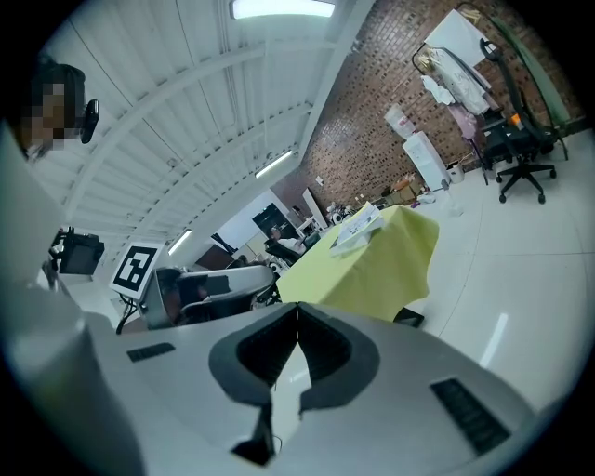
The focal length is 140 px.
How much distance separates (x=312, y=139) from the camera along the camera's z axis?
3493mm

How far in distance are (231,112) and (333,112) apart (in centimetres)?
204.9

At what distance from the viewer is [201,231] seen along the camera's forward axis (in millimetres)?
3856

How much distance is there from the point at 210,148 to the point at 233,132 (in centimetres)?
51.7

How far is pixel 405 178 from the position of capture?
192.2 cm

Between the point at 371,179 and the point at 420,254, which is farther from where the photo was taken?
the point at 371,179

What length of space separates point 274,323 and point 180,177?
10.249 ft

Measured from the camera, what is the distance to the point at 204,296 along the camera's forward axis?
0.385 feet

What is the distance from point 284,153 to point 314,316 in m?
4.192

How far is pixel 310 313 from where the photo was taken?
8.7 centimetres

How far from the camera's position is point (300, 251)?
249.9cm

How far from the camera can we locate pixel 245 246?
597.6 cm

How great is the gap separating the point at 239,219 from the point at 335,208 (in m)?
3.981

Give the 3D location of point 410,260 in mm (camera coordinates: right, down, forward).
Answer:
(483, 103, 504)

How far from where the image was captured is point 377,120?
1805 mm

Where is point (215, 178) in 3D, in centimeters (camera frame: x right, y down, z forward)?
(-193.7, -135.9, 289.1)

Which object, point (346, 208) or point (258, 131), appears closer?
point (258, 131)

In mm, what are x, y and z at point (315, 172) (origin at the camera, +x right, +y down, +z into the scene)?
(603, -2181, 4497)

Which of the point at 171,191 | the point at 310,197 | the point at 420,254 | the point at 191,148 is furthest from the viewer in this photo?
the point at 310,197

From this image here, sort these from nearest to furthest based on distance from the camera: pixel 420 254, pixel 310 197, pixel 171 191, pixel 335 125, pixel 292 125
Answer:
pixel 420 254
pixel 171 191
pixel 335 125
pixel 292 125
pixel 310 197

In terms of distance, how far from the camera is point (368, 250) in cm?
44.8

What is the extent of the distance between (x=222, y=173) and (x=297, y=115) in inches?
86.86

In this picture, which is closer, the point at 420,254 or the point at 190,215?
the point at 420,254
